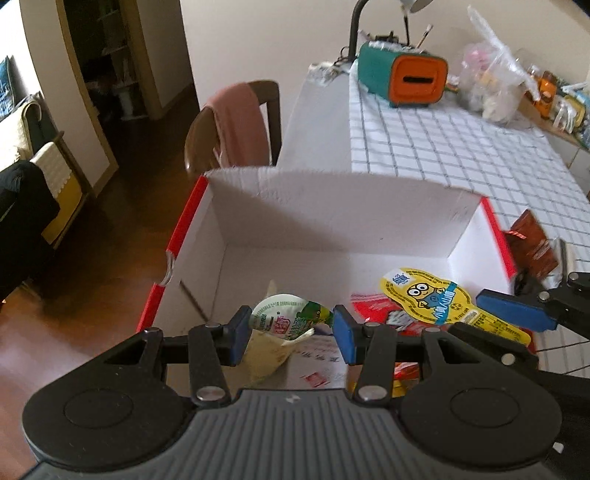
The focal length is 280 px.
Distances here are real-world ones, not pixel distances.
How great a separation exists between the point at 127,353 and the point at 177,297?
0.420 ft

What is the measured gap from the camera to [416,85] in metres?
0.516

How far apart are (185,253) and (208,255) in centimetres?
5.3

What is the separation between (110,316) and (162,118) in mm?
2017

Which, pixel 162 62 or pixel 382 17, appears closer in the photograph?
pixel 382 17

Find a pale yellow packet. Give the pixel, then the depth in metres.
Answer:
(264,356), 0.219 metres

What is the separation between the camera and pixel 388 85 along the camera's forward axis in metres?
0.505

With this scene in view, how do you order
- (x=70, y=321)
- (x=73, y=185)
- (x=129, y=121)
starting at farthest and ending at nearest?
1. (x=129, y=121)
2. (x=73, y=185)
3. (x=70, y=321)

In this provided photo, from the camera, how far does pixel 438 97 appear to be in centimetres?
55.2

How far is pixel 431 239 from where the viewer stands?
0.918ft

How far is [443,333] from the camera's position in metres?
0.086

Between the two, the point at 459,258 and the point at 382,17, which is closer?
the point at 459,258

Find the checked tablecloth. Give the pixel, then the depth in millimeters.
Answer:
(461,148), 467 millimeters

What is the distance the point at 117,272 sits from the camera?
1.189 m

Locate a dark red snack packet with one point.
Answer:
[531, 244]

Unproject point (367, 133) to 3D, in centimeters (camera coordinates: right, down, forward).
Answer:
(14.4, -21.6, 48.2)

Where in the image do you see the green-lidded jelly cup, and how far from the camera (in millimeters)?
(286, 318), 136 millimeters

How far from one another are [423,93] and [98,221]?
1.778m

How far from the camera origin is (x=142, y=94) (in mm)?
2071

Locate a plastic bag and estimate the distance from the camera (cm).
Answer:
[494,85], 47.4 cm

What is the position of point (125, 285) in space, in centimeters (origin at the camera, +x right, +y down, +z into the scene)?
(-80.1, 18.5, 114.2)

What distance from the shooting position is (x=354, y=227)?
28.3 cm
